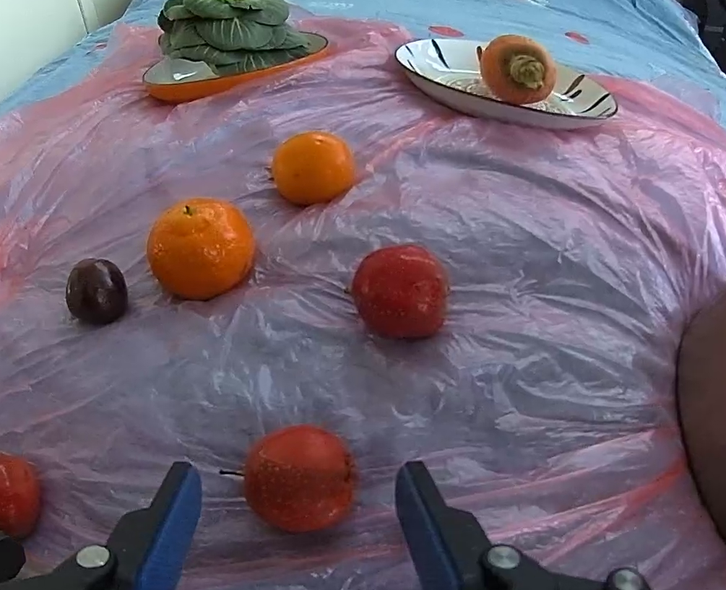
[request] Which one is farther, camera-wise: point (x=510, y=449) or point (x=503, y=346)? Reply in plain English.
[reply] Of point (x=510, y=449) and point (x=503, y=346), the one farther from the camera is point (x=503, y=346).
[request] What's the camera depth reading for point (x=506, y=228), in centimeters? Reply in plain English.
[reply] The depth of point (x=506, y=228) is 19.5 cm.
[request] point (x=360, y=27) vs point (x=300, y=459), which is further away
Reply in plain English.
[reply] Comparing point (x=360, y=27) with point (x=300, y=459), the object at greater depth is point (x=360, y=27).
[request] Point (x=87, y=534) is how far from point (x=503, y=346), in centimeters? Reply in plain English.
[reply] A string stretched from point (x=503, y=346) to point (x=87, y=534) would measure 16.1 cm.
[request] For my depth test, please say which of point (x=657, y=245) and point (x=87, y=534) is the farther object. Reply in plain English.
[reply] Between point (x=657, y=245) and point (x=87, y=534), the one lying at greater depth is point (x=657, y=245).
[request] Not the pixel distance, the real one: how far is point (x=506, y=228) from point (x=510, y=449), in centimeters? Reply in plain English.
[reply] From point (x=506, y=228) to point (x=510, y=449) it is 10.2 cm.
[request] Estimate how far point (x=360, y=27) lies from point (x=657, y=245) in the physical scene. In centimeters, please. Reply in plain English.
[reply] Between point (x=657, y=245) and point (x=360, y=27), the distance is 33.8 cm.
